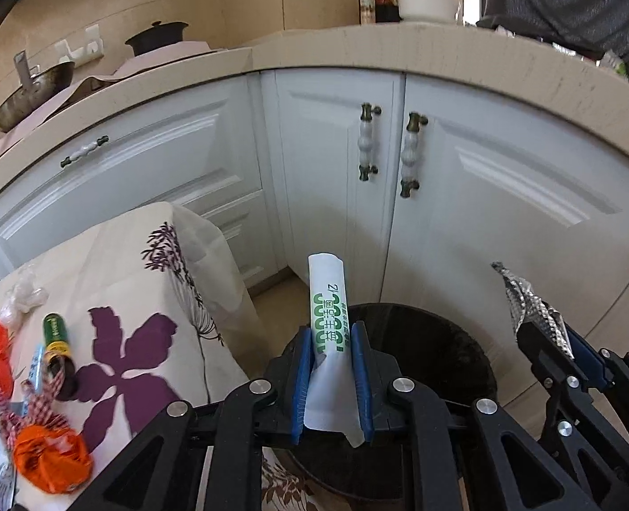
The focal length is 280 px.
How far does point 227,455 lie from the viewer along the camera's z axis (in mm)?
47

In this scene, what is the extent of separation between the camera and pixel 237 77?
1.619 feet

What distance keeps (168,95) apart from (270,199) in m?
0.398

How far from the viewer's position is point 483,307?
0.324m

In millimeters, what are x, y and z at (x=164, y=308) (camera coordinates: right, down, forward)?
(-106, 36, 169)

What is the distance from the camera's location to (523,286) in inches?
4.95

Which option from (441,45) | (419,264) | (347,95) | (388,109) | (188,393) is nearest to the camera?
(188,393)

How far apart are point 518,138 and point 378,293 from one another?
1.320ft

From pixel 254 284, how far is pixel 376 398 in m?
0.835

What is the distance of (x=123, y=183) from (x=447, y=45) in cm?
60.6

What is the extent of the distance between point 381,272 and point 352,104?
0.988 feet

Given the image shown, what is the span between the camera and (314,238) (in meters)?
0.671

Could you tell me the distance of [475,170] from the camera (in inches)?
10.23

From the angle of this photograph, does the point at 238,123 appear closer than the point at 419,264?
No

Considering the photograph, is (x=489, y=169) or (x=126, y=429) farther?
(x=489, y=169)

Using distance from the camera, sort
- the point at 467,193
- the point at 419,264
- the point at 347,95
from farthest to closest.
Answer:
the point at 419,264
the point at 347,95
the point at 467,193

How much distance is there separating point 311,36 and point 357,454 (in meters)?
0.619

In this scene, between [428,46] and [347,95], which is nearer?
[428,46]

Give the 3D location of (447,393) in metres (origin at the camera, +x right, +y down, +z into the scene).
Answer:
(0.194, 0.202, 0.331)

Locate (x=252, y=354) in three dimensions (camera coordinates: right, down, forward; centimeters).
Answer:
(-12.6, 19.7, 51.6)

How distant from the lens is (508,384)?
0.322m

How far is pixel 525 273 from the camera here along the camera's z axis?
0.250 m

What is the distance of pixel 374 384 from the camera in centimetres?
7.6
